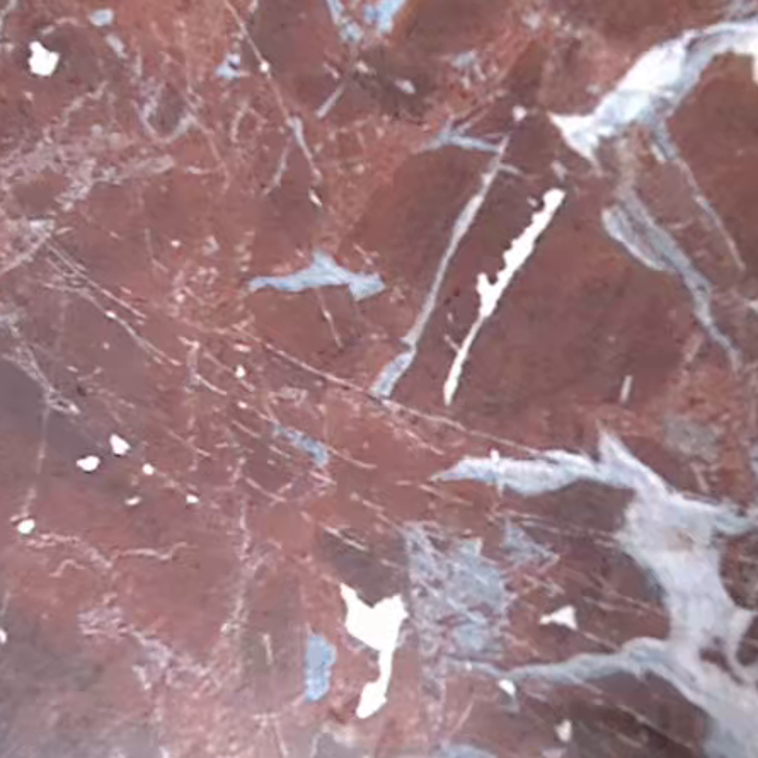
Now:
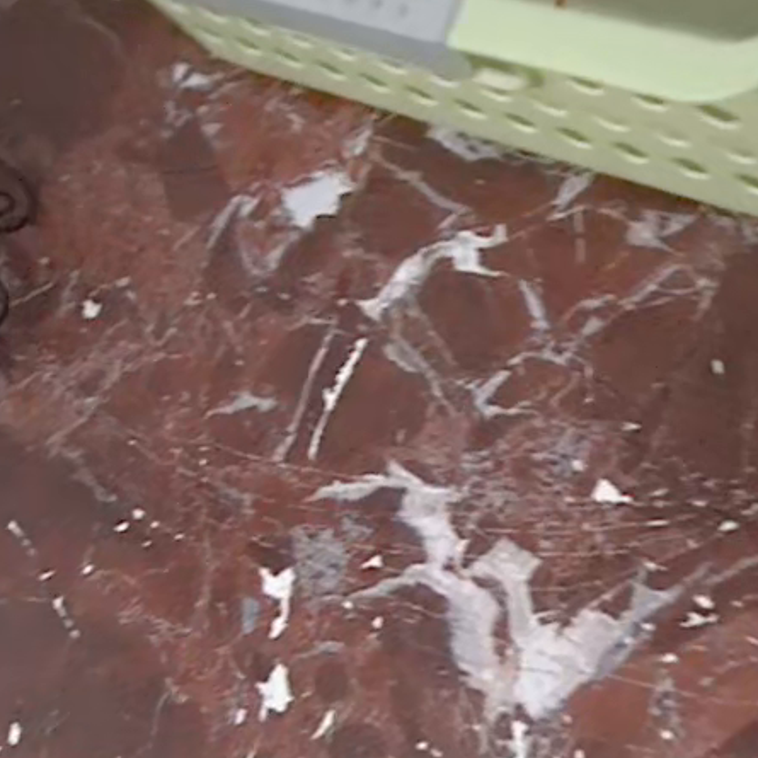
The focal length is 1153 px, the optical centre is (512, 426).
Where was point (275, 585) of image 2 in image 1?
[368, 621]
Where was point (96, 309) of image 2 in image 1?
[51, 60]
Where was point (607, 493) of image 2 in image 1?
out of view
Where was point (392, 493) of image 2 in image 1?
[605, 494]
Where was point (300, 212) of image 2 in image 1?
out of view
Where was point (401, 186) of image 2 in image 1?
out of view
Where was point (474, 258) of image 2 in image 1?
out of view
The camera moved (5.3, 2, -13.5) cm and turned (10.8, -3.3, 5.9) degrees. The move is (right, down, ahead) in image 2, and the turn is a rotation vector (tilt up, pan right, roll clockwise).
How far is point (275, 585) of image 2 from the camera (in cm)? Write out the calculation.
Match in image 1: (368, 621)
Lens distortion: small, but non-square pixels can throw off triangulation
Estimated depth ≈ 29.2 cm
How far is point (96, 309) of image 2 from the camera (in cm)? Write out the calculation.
Match in image 1: (51, 60)
Lens distortion: small, but non-square pixels can throw off triangulation
Estimated depth ≈ 34.0 cm
